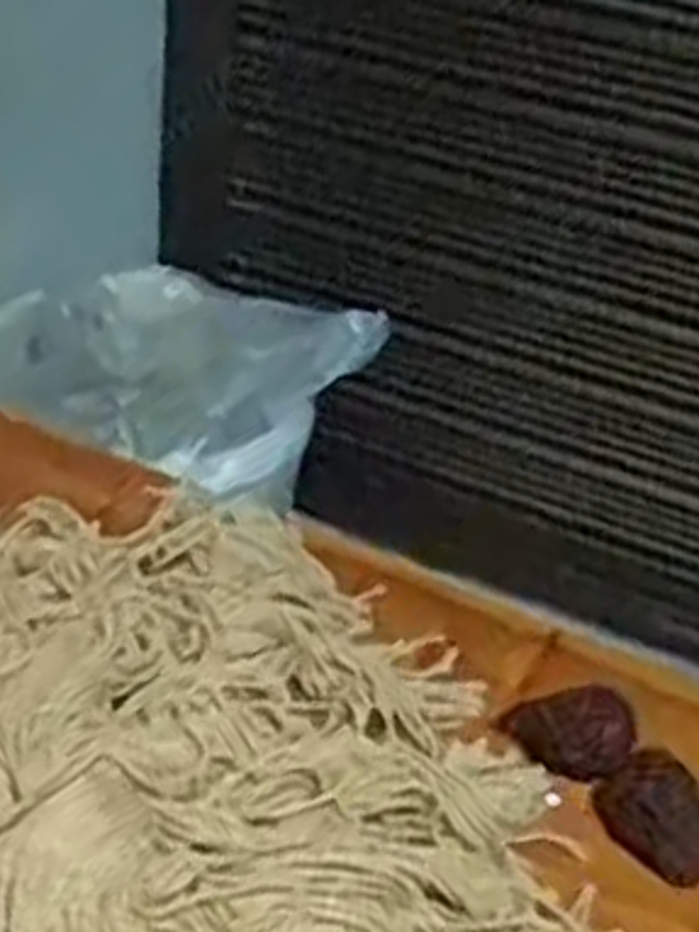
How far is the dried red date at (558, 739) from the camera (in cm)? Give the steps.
Edges: (497, 727), (637, 727)
Physical span ≈ 4.9 cm
Span in pixels = 637 − 497 = 140 px
Focal length ≈ 1530 px
Depth = focal length × physical span ÷ span in pixels = 1530 × 4.9 ÷ 140 = 53.6 cm
